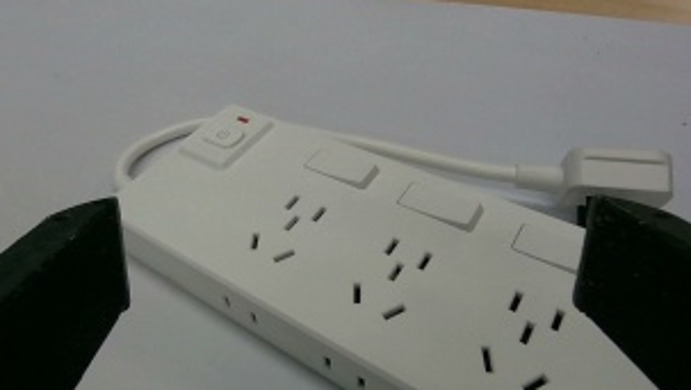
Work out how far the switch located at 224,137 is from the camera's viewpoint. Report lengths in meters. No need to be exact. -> 0.22
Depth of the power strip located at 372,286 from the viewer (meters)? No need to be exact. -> 0.17
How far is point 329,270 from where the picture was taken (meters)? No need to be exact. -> 0.17
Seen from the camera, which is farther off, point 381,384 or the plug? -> plug
